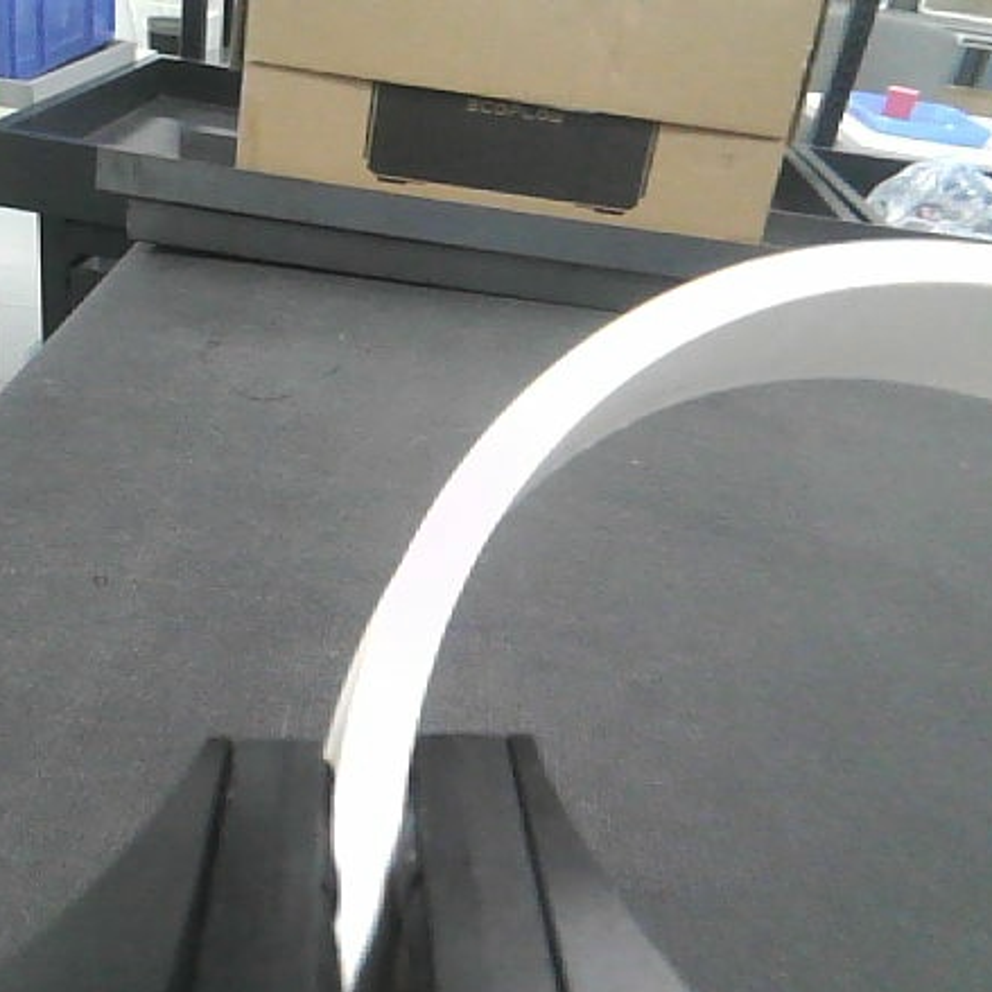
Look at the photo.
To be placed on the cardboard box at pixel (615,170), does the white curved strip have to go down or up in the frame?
up
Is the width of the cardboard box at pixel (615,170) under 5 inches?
yep
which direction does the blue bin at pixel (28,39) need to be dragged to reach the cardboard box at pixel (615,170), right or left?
right
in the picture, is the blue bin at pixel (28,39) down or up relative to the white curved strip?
up
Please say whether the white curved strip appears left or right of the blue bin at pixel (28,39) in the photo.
right
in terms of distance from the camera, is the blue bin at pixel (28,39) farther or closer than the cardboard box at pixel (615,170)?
farther
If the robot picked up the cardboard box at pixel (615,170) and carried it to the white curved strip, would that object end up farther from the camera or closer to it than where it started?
closer
